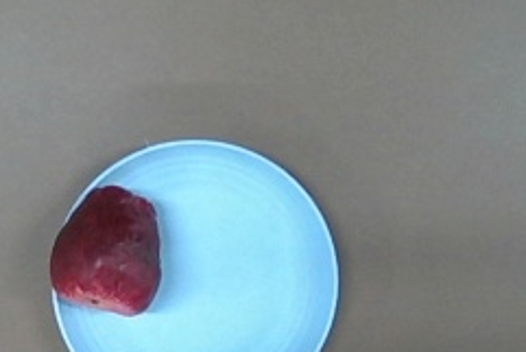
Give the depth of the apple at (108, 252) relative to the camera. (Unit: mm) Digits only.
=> 538
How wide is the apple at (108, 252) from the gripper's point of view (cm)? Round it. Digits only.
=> 7
